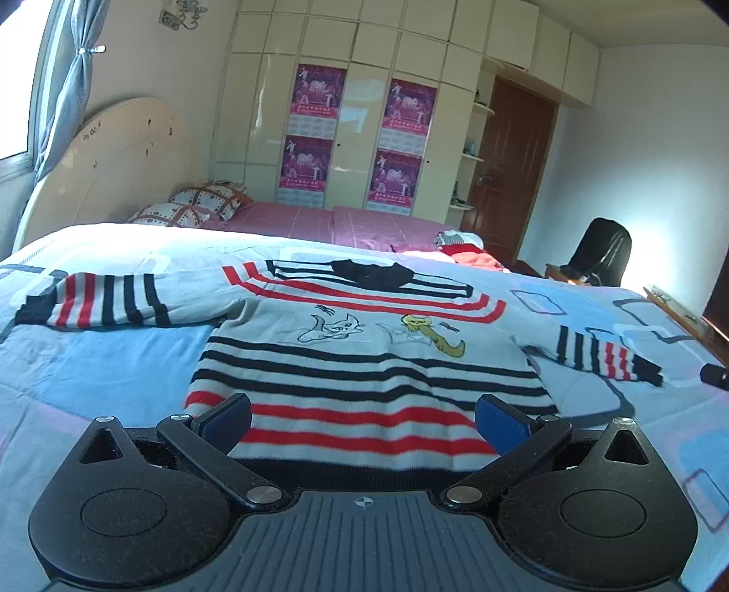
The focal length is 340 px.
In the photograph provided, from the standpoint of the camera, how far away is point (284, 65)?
2.149 meters

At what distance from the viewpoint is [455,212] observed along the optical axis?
335.6 centimetres

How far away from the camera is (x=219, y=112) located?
227.8cm

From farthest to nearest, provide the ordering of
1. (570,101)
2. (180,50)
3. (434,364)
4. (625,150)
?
(570,101), (625,150), (180,50), (434,364)

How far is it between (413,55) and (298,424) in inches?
117.25

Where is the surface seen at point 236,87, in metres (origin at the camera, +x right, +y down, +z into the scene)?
(-1.054, -1.870, 2.183)

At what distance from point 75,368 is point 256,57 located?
285.0 centimetres

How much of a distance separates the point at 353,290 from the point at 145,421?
40.5cm

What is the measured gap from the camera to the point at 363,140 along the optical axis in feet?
8.465

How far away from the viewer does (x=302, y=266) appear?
637mm

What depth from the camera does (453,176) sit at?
2.822 metres

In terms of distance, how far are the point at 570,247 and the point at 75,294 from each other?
371.7 centimetres

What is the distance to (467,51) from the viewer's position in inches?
85.82

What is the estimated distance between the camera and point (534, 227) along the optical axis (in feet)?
11.745

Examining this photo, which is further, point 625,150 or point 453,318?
point 625,150

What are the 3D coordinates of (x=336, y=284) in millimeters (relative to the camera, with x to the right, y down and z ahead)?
(-49, -55, 587)

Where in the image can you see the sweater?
(365, 364)

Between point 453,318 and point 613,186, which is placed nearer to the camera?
point 453,318
